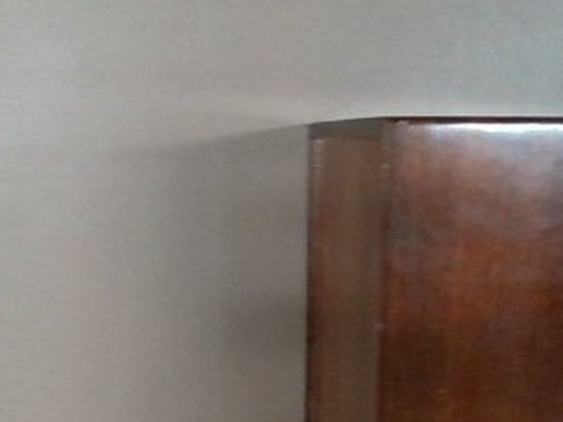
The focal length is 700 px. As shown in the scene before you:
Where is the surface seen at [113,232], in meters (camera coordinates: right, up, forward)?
(-0.141, -0.018, 0.577)

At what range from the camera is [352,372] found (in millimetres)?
458

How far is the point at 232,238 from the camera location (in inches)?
23.34

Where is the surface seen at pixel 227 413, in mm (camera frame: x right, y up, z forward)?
(-48, -178, 607)

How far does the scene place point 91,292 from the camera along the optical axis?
0.58 metres

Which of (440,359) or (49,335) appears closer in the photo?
(440,359)

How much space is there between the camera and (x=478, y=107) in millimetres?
614

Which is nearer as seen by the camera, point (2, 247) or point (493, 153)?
point (493, 153)

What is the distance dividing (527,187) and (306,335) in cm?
26.6

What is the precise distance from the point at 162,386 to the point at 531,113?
393mm

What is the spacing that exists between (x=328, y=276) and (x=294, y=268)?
8.2cm

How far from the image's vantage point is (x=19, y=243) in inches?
22.29

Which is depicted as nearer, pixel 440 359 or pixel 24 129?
pixel 440 359

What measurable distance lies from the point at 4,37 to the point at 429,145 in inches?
14.03

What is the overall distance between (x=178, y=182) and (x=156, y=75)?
89 mm

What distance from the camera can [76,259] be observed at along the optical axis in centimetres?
57.5

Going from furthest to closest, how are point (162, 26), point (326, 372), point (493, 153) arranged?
point (162, 26) → point (326, 372) → point (493, 153)

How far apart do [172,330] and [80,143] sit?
175 mm

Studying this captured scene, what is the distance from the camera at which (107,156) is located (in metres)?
0.57

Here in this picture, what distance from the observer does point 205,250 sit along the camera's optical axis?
59.0 cm

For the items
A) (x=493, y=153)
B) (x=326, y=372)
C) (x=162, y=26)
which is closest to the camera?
(x=493, y=153)

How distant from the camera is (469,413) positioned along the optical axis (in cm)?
40.9

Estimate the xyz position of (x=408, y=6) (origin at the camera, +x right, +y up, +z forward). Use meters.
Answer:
(0.103, 0.168, 0.597)
